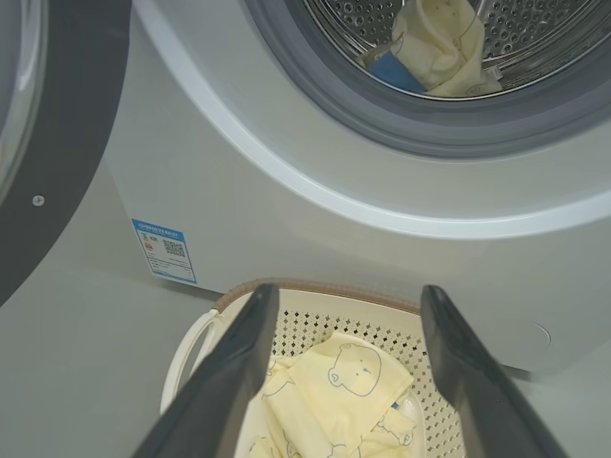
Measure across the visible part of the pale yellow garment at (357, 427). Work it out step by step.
True span ~ 17.4 cm
Endpoints: (268, 426), (414, 428)
Span in the image = sqrt((414 - 268)**2 + (428 - 426)**2) = 146 px
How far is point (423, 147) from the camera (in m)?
0.313
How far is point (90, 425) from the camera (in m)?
0.414
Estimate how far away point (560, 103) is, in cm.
27.6
